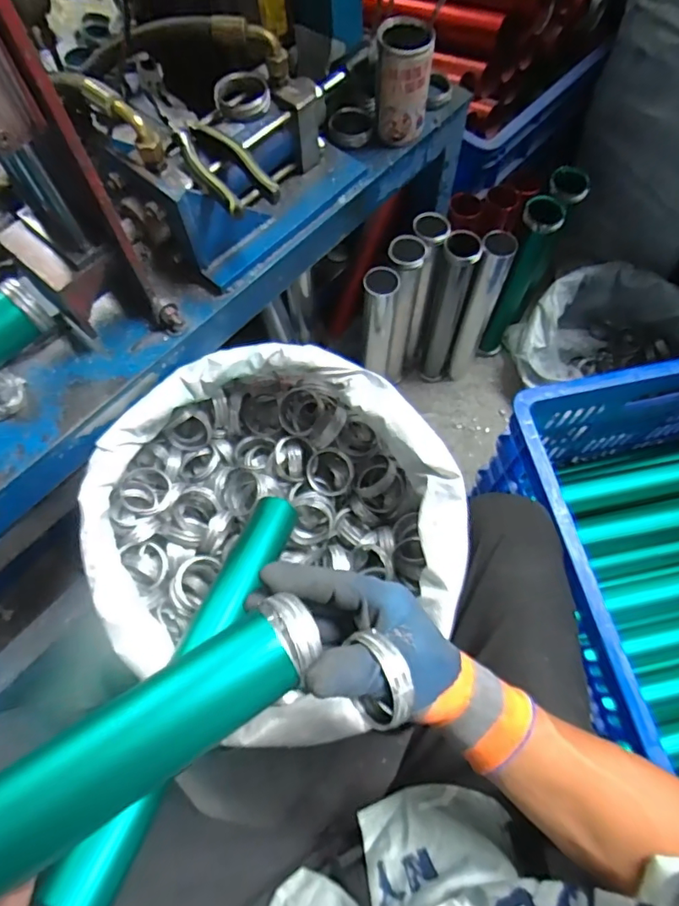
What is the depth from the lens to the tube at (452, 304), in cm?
93.2
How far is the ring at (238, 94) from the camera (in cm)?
56.2
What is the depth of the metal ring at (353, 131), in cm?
66.7
